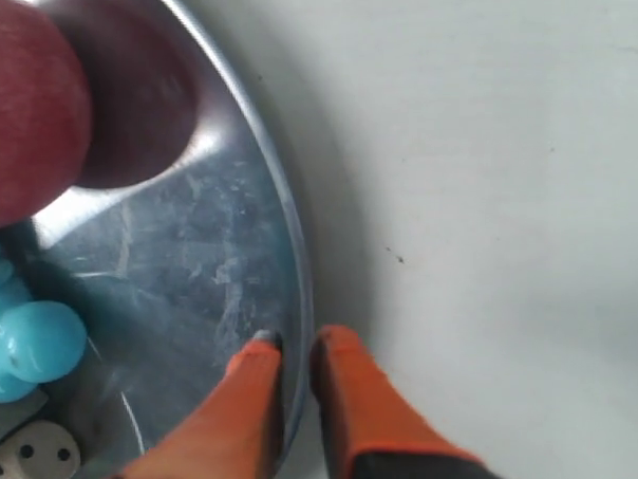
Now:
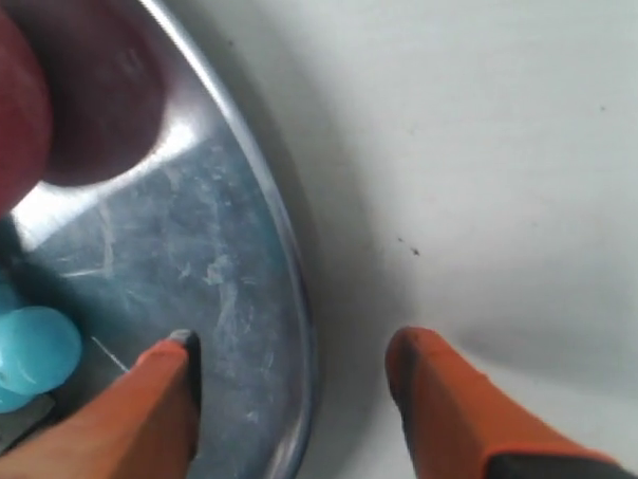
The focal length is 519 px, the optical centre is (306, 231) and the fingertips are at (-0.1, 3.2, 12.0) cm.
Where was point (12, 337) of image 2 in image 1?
[26, 327]
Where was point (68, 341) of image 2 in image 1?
[76, 334]
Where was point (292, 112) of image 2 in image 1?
[307, 136]
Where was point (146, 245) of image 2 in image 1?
[162, 247]
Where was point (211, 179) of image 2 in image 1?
[230, 189]
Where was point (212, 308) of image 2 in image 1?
[217, 306]
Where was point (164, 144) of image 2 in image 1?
[190, 156]
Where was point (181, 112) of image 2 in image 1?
[209, 128]
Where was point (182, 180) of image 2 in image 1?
[203, 189]
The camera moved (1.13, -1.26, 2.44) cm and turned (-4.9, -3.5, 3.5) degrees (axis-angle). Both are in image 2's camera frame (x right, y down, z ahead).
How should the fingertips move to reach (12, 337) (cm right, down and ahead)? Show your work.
Same point in image 1: (26, 327)
Lens distortion: small
Corrected for the turn = (26, 327) rotated by (4.9, 3.5, -3.5) degrees = (74, 295)
Disparity in x = 74 - 12 = 62 px
Pixels from centre = 74 - 306 = -232 px
Depth = (focal length · move right - pixels from centre · move ahead) / disparity = (519 · 1.13 - (-232) · 2.44) / 62 = (586.47 - (-566.08)) / 62 = 1152.55 / 62 = 18.6 cm
Right of the camera ≈ -10.4 cm
Down from the camera ≈ 3.7 cm
From the fingertips = (right, down, depth) - fingertips = (-10.4, 3.7, 18.6) - (-0.1, 3.2, 12.0) = (-10.3, 0.5, 6.6) cm
Would closing now pinch that exact spot? no
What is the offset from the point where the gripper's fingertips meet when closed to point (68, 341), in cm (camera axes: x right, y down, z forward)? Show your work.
Same point in image 1: (76, 334)
Lens distortion: small
Corrected for the turn = (76, 334) rotated by (4.9, 3.5, -3.5) degrees = (121, 299)
Disparity in x = 121 - 68 = 53 px
Pixels from centre = 121 - 306 = -185 px
Depth = (focal length · move right - pixels from centre · move ahead) / disparity = (519 · 1.13 - (-185) · 2.44) / 53 = (586.47 - (-451.4)) / 53 = 1037.87 / 53 = 19.6 cm
Right of the camera = (x - centre x) · depth / focal length = (68 - 306) · 19.6 / 519 = -9.0 cm
Down from the camera = (y - centre y) · depth / focal length = (341 - 231) · 19.6 / 519 = 4.2 cm
From the fingertips = (right, down, depth) - fingertips = (-9.0, 4.2, 19.6) - (-0.1, 3.2, 12.0) = (-8.9, 1.0, 7.6) cm
Would closing now pinch that exact spot? no
